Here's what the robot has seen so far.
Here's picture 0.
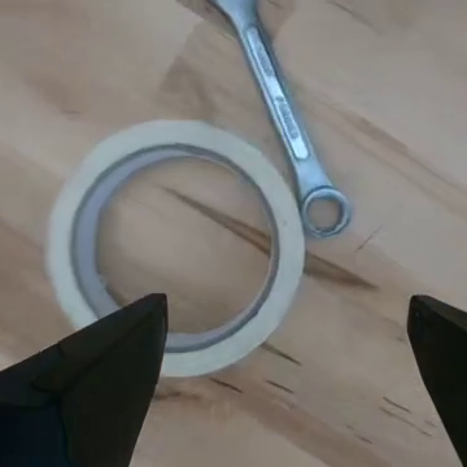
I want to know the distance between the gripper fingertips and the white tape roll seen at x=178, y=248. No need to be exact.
0.08 metres
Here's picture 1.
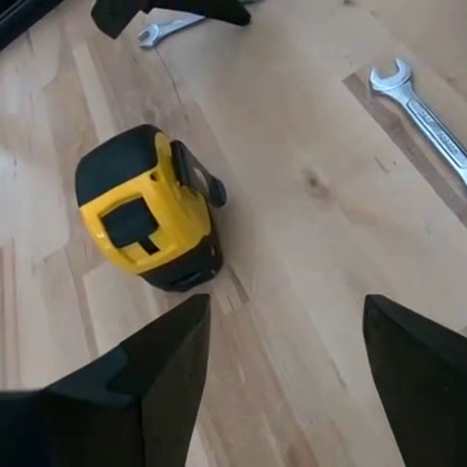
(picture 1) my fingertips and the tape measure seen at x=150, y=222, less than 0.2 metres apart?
Yep
